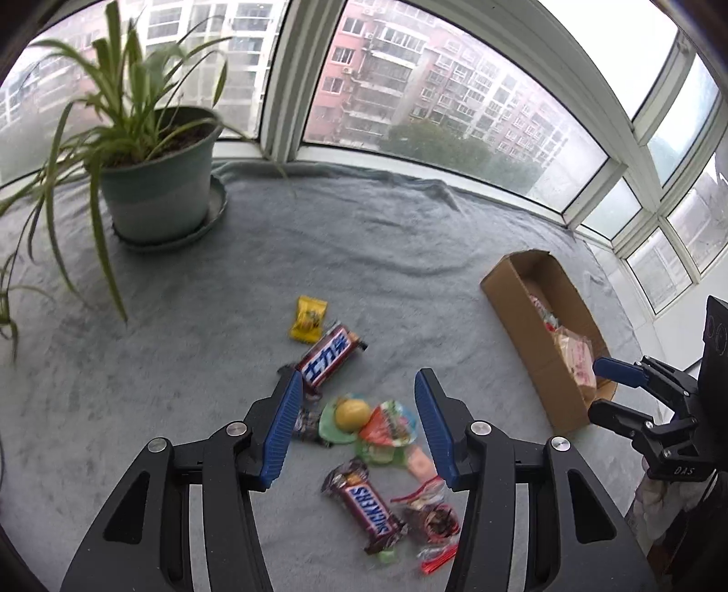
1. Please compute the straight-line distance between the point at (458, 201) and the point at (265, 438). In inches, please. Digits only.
21.1
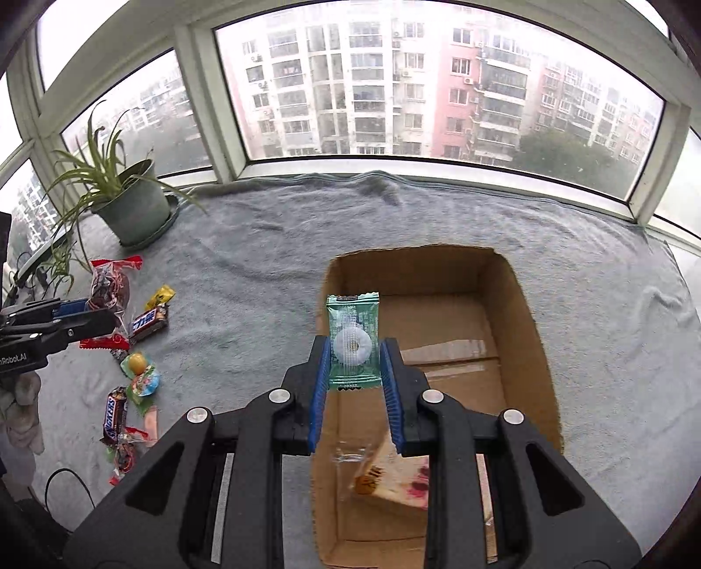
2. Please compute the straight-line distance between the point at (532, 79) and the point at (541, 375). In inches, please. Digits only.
16.6
